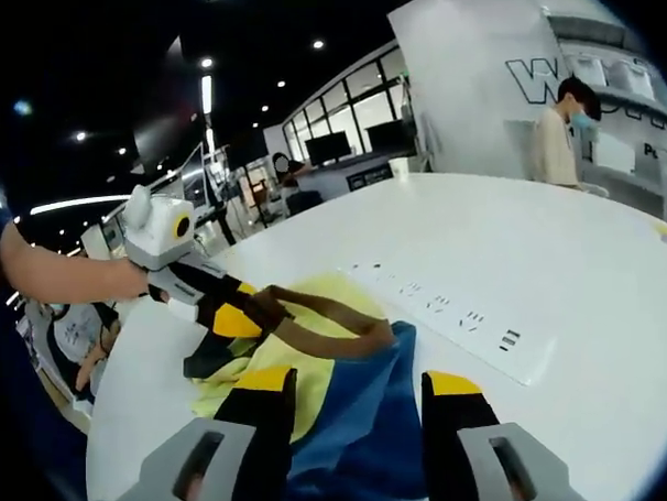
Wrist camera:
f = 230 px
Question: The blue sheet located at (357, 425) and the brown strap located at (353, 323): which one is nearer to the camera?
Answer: blue sheet

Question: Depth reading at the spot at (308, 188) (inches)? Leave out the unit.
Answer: 108.7

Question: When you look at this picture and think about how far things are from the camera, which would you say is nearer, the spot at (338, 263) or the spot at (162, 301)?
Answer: spot at (162, 301)

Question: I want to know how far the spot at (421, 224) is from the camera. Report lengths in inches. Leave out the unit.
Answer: 16.7

